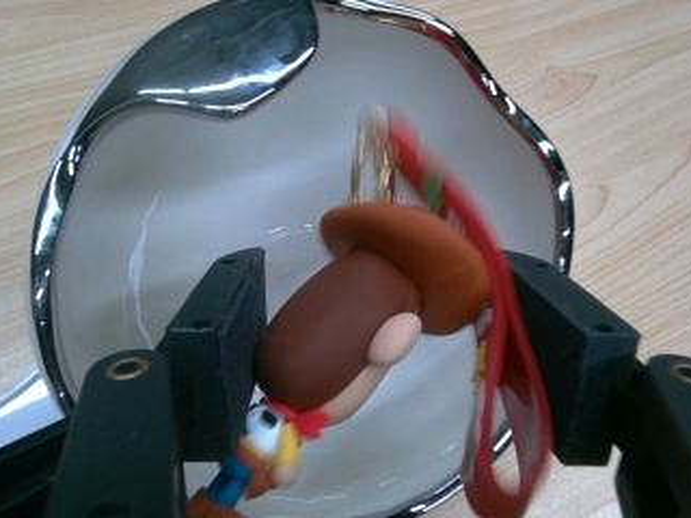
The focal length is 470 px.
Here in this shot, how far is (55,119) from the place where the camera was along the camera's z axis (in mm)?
218

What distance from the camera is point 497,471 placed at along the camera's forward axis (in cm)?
17.7

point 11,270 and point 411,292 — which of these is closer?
point 411,292

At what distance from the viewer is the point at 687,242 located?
0.23m

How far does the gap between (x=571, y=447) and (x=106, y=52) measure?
10.45 inches

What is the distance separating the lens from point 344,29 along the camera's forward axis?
12.1 centimetres

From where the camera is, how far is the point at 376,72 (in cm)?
13.5

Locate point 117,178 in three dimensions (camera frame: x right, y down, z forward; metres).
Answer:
(-0.052, -0.019, 0.106)

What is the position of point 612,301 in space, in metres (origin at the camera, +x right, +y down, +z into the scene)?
(0.119, 0.019, 0.211)

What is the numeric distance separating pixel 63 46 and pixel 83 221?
0.648 feet

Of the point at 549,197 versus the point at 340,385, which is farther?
the point at 549,197

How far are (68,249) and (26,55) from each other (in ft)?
0.68

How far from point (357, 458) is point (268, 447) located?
0.09m

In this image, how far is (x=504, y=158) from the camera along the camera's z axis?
0.14 m

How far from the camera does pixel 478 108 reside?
133mm

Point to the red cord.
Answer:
(510, 357)

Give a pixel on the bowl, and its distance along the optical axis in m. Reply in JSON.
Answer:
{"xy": [91, 203], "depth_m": 0.096}

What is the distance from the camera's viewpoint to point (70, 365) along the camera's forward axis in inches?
3.15

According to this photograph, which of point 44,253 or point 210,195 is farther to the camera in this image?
point 210,195
